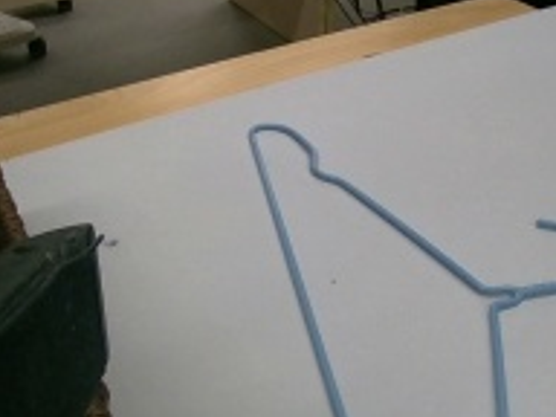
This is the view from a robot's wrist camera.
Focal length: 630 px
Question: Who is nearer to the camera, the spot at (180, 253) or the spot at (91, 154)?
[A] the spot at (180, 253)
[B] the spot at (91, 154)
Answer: A

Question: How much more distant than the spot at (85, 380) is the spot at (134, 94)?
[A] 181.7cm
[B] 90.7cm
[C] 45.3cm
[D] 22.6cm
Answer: C

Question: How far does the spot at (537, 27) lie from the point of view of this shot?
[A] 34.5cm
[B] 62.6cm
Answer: B

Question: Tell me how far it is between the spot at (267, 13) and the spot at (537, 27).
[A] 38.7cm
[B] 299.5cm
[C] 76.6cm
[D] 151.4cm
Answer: D

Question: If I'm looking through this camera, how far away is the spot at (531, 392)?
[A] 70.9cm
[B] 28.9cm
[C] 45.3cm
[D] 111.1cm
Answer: B

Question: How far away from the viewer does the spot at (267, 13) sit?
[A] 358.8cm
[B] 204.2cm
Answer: B

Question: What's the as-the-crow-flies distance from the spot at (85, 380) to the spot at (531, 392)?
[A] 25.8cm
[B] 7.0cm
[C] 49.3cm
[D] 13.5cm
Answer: A

